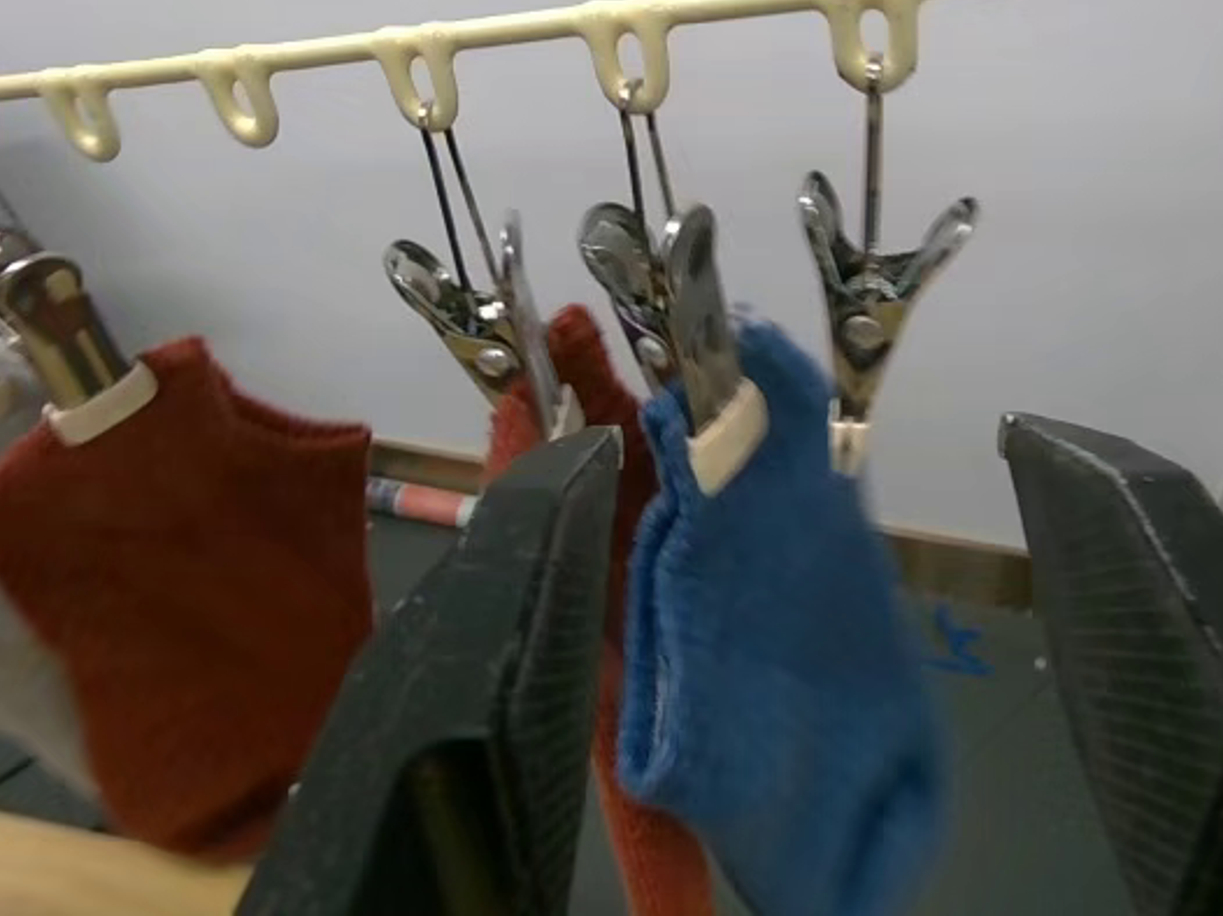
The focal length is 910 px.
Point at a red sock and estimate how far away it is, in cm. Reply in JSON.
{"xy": [180, 554], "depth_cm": 26.0}
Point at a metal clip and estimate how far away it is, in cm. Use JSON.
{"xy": [870, 287], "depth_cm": 18.3}
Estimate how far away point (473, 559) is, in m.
0.073
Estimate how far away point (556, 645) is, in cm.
7.1
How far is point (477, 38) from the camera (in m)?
0.175
